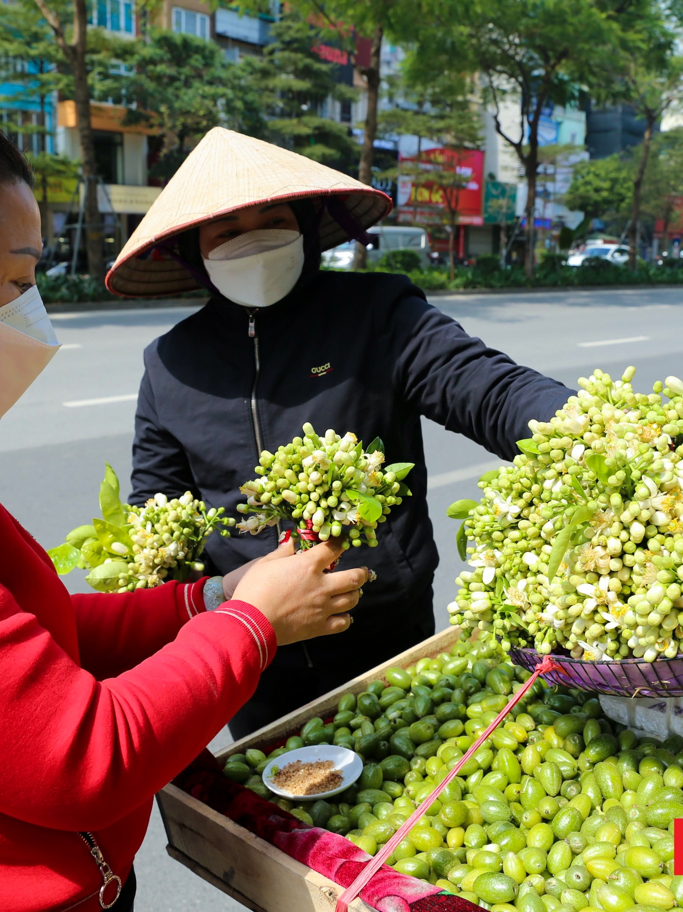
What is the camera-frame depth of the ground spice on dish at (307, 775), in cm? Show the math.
Edge pixels: (272, 777), (343, 777)
Physical size parallel to the image plane ≈ 14.5 cm
Size in pixels = 343 − 272 = 71 px
Focal length ≈ 880 px
Depth = focal length × physical size / size in pixels = 880 × 14.5 / 71 = 179.7 cm
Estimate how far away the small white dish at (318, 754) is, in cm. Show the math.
Edge pixels: (262, 777), (363, 767)
Physical size parallel to the image plane ≈ 21.3 cm
Size in pixels = √((363 − 262)² + (777 − 767)²) = 101 px
Depth = focal length × physical size / size in pixels = 880 × 21.3 / 101 = 185.6 cm
